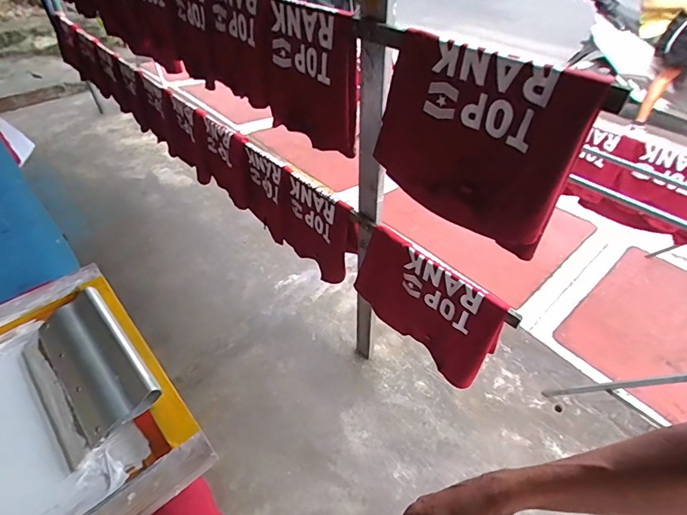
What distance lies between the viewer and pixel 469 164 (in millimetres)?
815

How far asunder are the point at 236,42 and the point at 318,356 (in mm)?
1185

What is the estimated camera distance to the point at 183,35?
4.775 feet

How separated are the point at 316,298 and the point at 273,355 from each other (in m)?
0.39

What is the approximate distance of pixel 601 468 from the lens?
0.39 m

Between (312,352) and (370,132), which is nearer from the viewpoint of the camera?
(370,132)

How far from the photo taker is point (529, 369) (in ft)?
5.62

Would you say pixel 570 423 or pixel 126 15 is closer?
pixel 570 423

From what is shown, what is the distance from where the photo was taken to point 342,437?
1449 millimetres

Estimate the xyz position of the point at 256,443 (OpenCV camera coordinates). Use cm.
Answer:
(-31.8, 68.5, 146.8)

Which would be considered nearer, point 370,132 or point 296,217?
point 370,132

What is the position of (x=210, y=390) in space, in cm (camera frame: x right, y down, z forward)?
(-52.6, 52.5, 158.1)

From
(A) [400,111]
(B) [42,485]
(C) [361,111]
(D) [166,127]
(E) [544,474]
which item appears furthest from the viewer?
(D) [166,127]

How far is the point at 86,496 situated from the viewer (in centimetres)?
50.7

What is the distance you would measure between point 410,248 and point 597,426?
3.630ft

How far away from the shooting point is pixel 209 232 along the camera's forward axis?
227.0 cm

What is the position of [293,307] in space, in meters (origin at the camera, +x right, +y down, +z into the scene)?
(-0.228, 0.230, 1.843)

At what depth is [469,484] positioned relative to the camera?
0.44 m

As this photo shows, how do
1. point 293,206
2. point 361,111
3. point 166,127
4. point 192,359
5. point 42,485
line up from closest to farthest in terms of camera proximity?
1. point 42,485
2. point 361,111
3. point 293,206
4. point 192,359
5. point 166,127

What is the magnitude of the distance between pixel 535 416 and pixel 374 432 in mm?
636

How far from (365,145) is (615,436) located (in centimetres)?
141.1

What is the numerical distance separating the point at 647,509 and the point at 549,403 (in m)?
1.38

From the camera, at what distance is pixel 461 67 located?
715 millimetres
